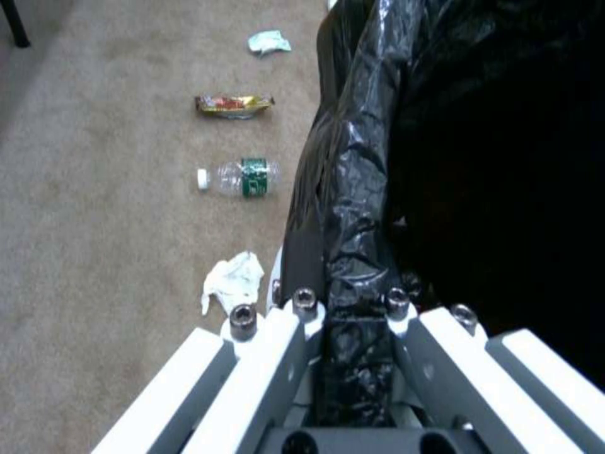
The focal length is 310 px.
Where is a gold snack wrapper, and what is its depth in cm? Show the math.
Location: (219, 106)
Opposite edges: (195, 107), (268, 107)
Apparent span = 268 − 195 = 73 px
Real span ≈ 18.2 cm
Distance = focal length × real span ÷ apparent span = 310 × 18.2 ÷ 73 = 77.3 cm
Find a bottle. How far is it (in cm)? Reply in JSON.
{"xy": [253, 177], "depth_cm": 64.5}
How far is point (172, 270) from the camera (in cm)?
56.4
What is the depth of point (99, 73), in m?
0.736
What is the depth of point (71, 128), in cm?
64.4
